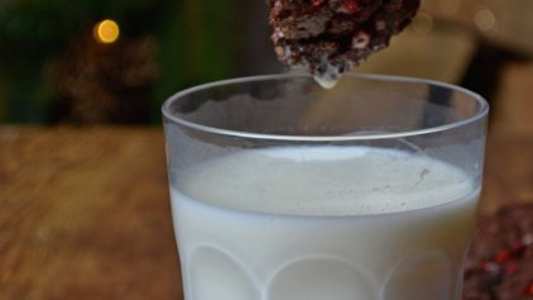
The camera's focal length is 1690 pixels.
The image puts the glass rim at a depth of 0.407 metres.
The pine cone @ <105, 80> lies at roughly 0.936 metres from the camera.
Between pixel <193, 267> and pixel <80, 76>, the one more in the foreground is pixel <193, 267>.
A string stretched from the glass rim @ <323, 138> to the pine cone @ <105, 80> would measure 0.544 metres.
